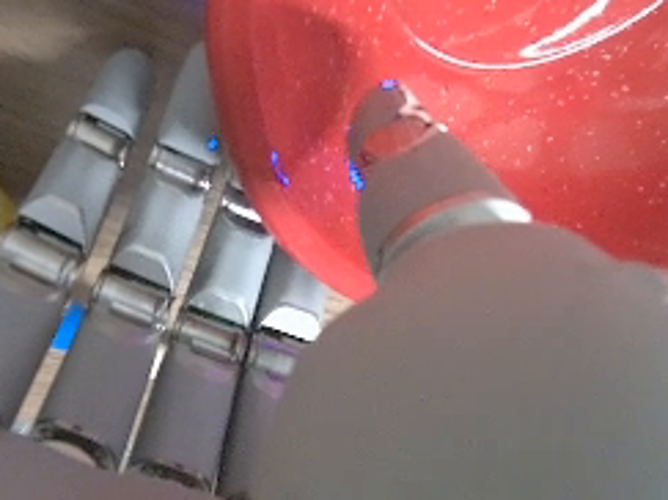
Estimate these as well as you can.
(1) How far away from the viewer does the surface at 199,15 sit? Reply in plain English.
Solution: Somewhere near 150 millimetres.
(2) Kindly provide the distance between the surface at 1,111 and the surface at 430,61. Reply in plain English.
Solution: 109 millimetres or so.
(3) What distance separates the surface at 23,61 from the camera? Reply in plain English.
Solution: The surface at 23,61 sits about 145 millimetres away.
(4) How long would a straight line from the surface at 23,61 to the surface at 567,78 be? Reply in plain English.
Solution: 134 millimetres
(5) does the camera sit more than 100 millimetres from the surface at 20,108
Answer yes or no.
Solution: Yes
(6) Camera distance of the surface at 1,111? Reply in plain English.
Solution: Estimated at 152 millimetres.
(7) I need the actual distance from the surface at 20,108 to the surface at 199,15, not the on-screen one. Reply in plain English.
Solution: About 52 millimetres, straight-line.
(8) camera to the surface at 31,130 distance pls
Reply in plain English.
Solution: Maybe 158 millimetres.
